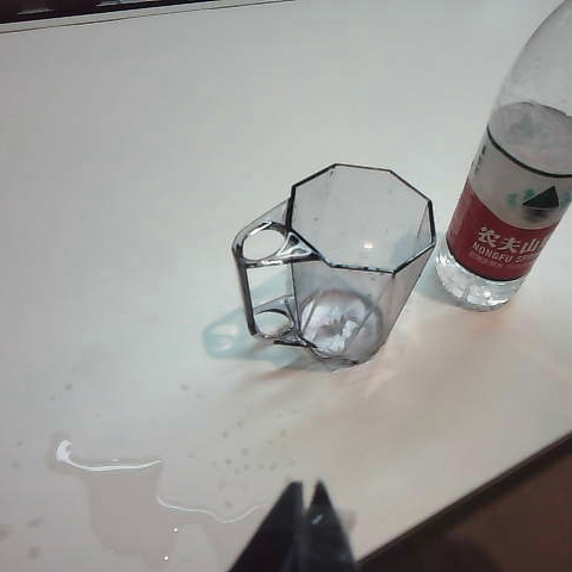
How much reach is still needed along the approach axis to get level with the mug @ x=355, y=225? Approximately 23.4 centimetres.
Do we move right or left to line up with the bottle @ x=565, y=89? Right.
How much reach is still needed along the approach axis to get level with the bottle @ x=565, y=89? Approximately 20.8 centimetres.
To get my fingers lined up with the mug @ x=355, y=225, which way and how far do I move sideways? Right 0.5 centimetres.
How far should the fingers shift up or down, in the wrist frame, to be in line with the bottle @ x=565, y=89? Up 3.6 centimetres.
